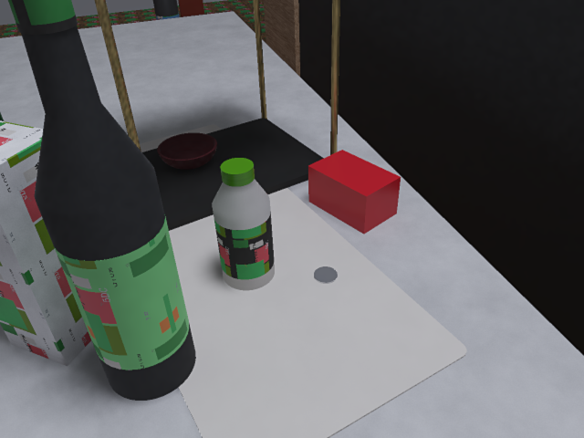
distance between the coin at [325, 275] and the bowl at [187, 150] ... 12.5 in.
farther item, the bottle at [104, 215] vs the spot at pixel [380, 172] ... The spot at pixel [380, 172].
lens-to-bowl at [187, 150] distance ... 28.3 in.
distance the spot at pixel [0, 246] to the bottle at [104, 215] ... 4.8 in.
est. distance the spot at pixel [311, 172] to the spot at pixel [76, 203] ... 13.7 in.
the spot at pixel [311, 172] z distance from camera ... 23.8 in.
the spot at pixel [247, 145] vs the coin at [325, 275] closest ... The coin at [325, 275].
